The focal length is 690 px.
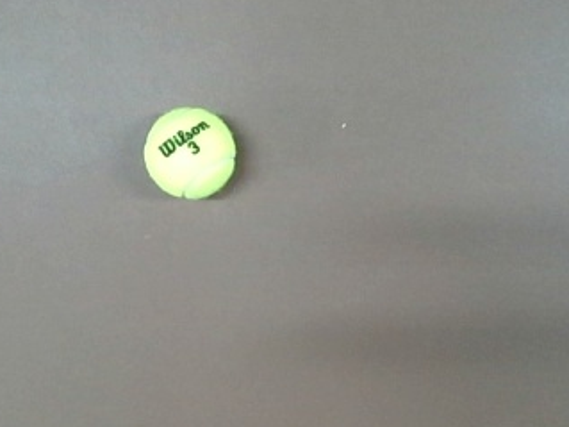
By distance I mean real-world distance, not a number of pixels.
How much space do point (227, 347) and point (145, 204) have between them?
0.138 metres

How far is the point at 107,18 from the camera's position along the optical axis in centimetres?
55.6

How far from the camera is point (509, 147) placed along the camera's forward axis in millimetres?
572

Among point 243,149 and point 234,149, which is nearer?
point 234,149

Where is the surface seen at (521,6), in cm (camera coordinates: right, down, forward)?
(18.6, -16.1, 56.3)

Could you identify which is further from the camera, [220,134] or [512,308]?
[512,308]

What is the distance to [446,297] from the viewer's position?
1.903 ft

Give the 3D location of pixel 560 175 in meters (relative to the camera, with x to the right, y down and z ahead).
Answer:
(0.225, -0.030, 0.575)

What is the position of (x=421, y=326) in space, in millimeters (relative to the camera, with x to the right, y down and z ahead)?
(116, 95, 581)

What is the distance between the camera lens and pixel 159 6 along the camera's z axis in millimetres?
556

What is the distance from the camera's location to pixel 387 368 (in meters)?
0.584

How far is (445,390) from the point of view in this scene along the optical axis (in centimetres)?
58.6

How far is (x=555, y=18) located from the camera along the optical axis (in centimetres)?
56.5

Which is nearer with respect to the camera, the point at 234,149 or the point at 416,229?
the point at 234,149

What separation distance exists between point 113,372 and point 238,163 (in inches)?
8.13

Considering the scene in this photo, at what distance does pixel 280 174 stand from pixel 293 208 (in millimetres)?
29

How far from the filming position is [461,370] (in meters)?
0.585

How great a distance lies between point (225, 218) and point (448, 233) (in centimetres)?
18.4

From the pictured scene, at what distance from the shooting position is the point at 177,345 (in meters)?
0.577

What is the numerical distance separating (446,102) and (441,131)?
23mm

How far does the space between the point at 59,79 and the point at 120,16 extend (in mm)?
69
